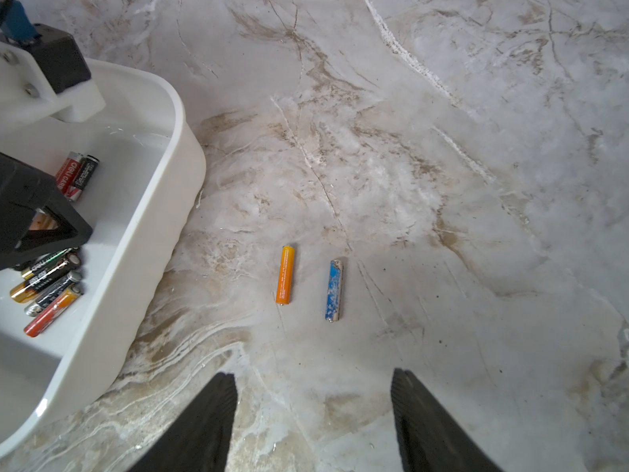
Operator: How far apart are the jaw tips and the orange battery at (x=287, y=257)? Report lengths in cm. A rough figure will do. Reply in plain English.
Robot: The orange battery at (x=287, y=257) is 12 cm away.
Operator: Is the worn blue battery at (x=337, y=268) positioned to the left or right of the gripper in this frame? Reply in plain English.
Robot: right
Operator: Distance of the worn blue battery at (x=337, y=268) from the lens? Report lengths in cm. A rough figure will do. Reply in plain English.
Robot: It's roughly 21 cm from the lens.
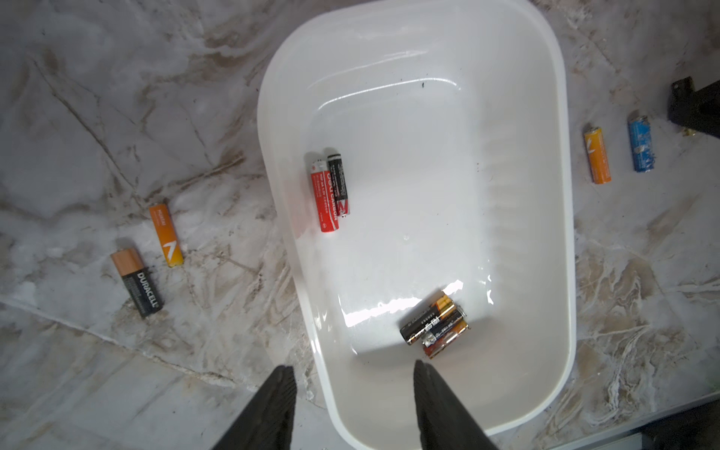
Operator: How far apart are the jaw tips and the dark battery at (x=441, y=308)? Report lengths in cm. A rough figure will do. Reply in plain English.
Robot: The dark battery at (x=441, y=308) is 14 cm away.
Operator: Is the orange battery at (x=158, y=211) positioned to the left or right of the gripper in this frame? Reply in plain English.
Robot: left
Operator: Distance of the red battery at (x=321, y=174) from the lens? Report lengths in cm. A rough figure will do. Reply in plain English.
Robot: It's roughly 18 cm from the lens.
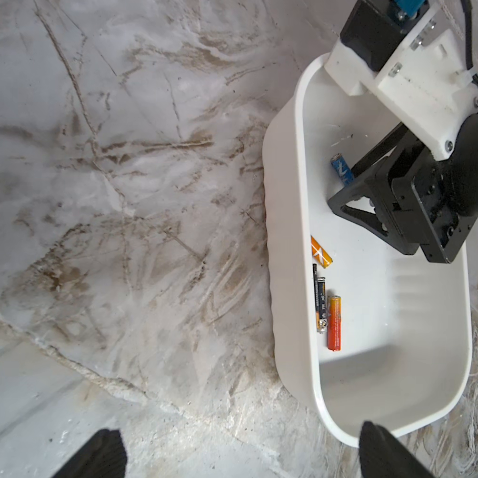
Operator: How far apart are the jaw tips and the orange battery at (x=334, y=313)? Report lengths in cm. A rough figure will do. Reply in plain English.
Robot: The orange battery at (x=334, y=313) is 19 cm away.
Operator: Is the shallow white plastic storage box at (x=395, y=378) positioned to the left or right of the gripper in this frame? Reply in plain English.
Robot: right
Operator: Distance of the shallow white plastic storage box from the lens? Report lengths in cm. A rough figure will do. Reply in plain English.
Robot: It's roughly 29 cm from the lens.
